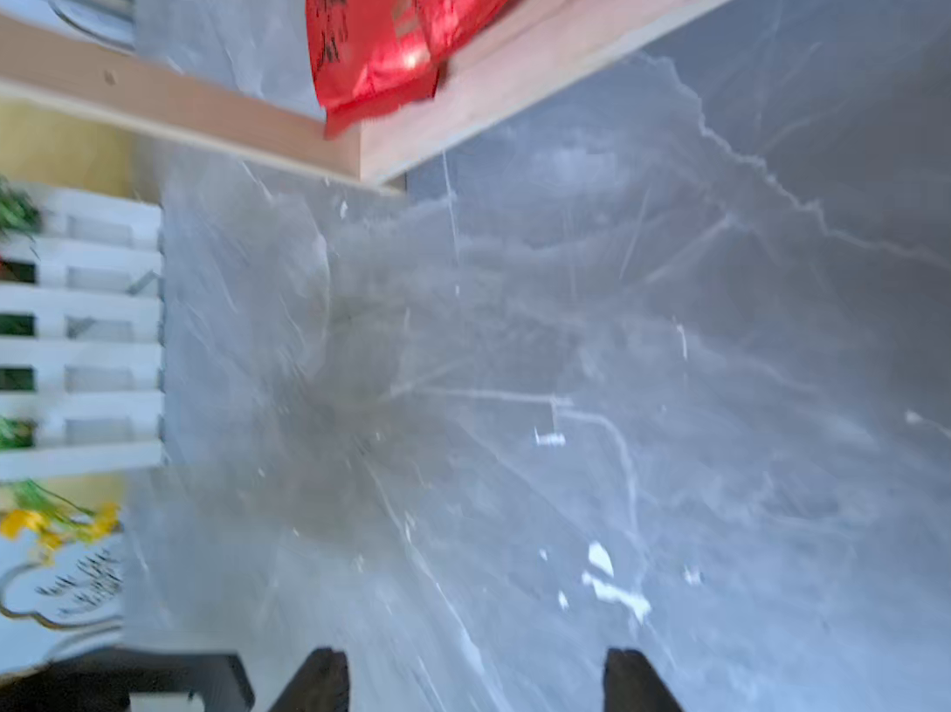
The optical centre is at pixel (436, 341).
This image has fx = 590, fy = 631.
Write the position of the red foil packet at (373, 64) relative to the camera as x, y, z, in centimetres, using the axes x right, y down, z forward. Answer: (-3.4, -9.8, 22.0)
